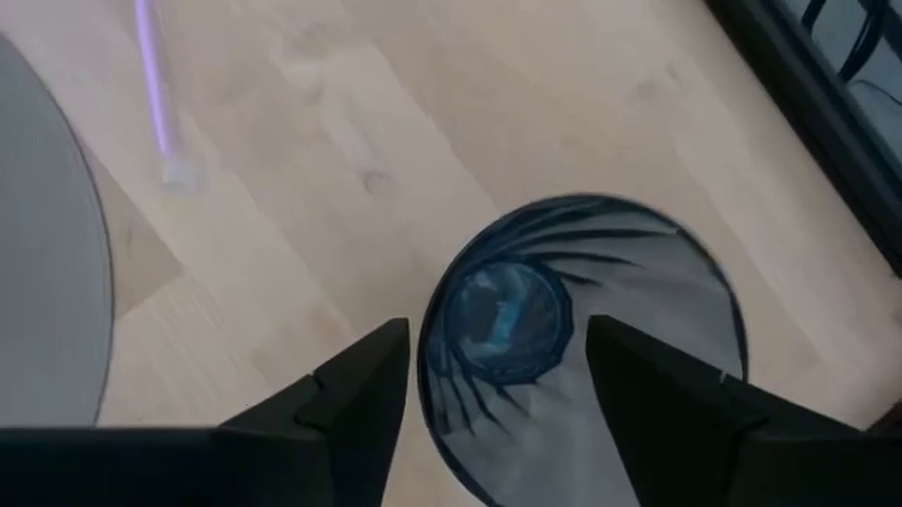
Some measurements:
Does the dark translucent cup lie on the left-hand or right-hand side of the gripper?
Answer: right
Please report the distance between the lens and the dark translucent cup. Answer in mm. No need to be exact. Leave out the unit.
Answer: 229
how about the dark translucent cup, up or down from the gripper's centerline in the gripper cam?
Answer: down
